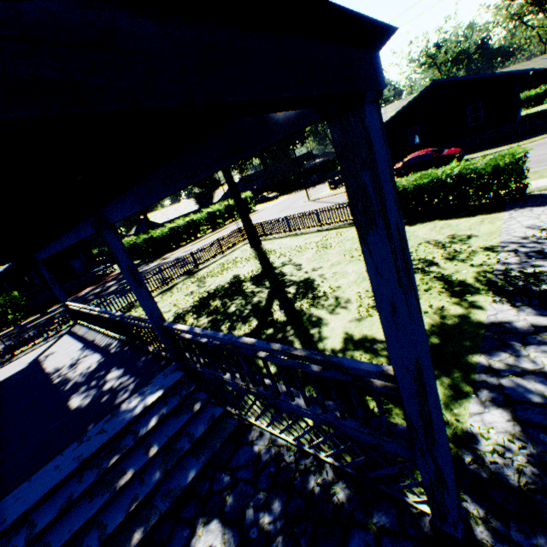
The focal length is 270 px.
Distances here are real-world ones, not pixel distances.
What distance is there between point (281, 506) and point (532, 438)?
3302 mm

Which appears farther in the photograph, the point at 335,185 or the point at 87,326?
the point at 335,185

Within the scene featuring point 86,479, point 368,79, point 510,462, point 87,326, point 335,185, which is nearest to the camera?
point 368,79

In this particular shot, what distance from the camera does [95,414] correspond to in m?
5.40

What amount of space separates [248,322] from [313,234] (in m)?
9.40

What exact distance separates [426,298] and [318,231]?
10.9m

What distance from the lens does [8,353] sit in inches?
487

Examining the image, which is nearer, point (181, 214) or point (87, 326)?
point (87, 326)

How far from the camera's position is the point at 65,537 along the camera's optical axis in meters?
3.61

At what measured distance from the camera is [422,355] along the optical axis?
2.10m

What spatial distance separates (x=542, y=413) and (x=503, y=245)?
578 centimetres

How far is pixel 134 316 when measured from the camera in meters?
6.73

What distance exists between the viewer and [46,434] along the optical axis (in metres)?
5.37

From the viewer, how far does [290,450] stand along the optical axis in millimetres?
4340

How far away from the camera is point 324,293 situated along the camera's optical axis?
8.98 meters

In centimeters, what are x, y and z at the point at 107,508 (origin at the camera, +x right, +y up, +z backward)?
(-243, -344, -400)

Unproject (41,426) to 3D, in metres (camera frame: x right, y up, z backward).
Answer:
(-4.86, -3.19, -5.72)

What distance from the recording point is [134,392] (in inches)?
222

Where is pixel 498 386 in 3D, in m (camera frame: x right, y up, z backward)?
(3.40, -1.71, -4.13)

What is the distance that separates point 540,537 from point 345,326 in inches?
178

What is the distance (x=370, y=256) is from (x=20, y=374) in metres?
12.1

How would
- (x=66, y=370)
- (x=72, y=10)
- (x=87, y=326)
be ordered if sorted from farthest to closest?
1. (x=87, y=326)
2. (x=66, y=370)
3. (x=72, y=10)

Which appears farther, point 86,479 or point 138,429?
point 138,429
